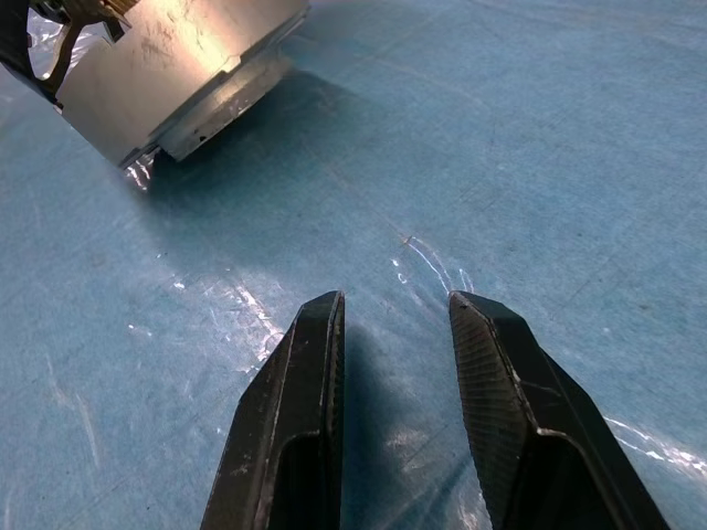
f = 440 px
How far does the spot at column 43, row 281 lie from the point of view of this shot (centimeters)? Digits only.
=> 15.5
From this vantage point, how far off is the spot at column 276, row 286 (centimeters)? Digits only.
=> 12.5
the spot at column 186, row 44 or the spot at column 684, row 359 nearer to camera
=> spot at column 684, row 359
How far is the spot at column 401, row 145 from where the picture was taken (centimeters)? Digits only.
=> 15.0
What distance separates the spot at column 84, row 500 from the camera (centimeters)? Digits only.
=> 10.0
